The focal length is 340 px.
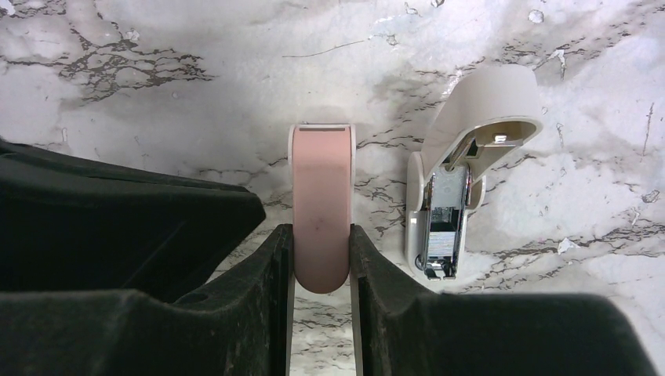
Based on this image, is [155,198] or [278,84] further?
[278,84]

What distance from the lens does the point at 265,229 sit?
17.1cm

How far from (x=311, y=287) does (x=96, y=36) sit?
0.469 feet

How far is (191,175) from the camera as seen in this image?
16.5 centimetres

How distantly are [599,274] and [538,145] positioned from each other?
0.079 m

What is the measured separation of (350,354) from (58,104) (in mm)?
195

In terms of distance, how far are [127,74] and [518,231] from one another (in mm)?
199

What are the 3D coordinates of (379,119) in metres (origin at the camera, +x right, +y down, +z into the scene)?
(0.020, -0.032, 0.154)

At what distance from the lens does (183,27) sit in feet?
0.476

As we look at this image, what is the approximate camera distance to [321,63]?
5.82 inches

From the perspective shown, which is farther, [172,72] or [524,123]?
[172,72]

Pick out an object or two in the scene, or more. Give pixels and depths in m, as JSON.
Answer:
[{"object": "stapler", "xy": [441, 199], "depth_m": 0.143}]

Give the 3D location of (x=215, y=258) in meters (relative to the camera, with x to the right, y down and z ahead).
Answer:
(-0.044, 0.026, 0.126)

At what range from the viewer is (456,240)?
15.1 cm

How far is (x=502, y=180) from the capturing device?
160 mm

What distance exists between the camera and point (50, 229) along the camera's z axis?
8.2 centimetres

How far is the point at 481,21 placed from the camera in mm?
141

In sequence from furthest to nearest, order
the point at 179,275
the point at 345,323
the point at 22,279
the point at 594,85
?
1. the point at 345,323
2. the point at 594,85
3. the point at 179,275
4. the point at 22,279
